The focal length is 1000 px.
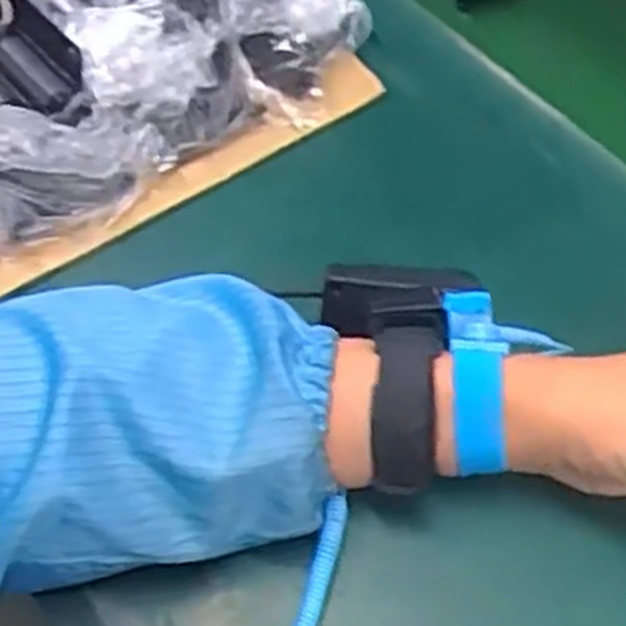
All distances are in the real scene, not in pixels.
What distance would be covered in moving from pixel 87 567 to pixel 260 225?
0.672ft

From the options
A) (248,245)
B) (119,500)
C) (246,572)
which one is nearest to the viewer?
(119,500)

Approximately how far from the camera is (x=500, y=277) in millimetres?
529

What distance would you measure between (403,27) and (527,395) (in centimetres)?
27.6

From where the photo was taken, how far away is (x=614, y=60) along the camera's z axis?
628 mm

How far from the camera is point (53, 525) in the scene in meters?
0.382

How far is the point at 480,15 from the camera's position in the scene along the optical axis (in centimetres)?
62.5

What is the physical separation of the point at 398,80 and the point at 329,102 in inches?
1.85

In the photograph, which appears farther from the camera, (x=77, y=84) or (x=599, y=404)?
(x=77, y=84)

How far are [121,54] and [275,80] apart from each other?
0.271 ft

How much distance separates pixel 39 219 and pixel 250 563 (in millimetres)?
211

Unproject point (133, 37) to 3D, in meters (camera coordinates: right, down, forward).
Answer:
(-0.097, -0.149, 0.563)

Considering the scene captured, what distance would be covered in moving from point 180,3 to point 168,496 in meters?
0.313

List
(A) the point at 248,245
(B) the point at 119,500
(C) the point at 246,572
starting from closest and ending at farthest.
(B) the point at 119,500 → (C) the point at 246,572 → (A) the point at 248,245

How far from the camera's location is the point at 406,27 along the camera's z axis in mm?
583

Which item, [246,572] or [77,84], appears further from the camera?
[77,84]

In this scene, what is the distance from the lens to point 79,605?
1.358 feet

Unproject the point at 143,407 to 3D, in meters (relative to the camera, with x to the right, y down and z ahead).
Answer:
(-0.064, 0.036, 0.381)

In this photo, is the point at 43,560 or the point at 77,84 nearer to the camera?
the point at 43,560

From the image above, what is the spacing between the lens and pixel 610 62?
62.7 centimetres

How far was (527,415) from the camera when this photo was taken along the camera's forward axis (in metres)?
0.389

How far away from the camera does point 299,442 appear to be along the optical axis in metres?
0.377

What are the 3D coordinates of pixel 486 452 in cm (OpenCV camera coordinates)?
(7.2, 5.8, 40.5)
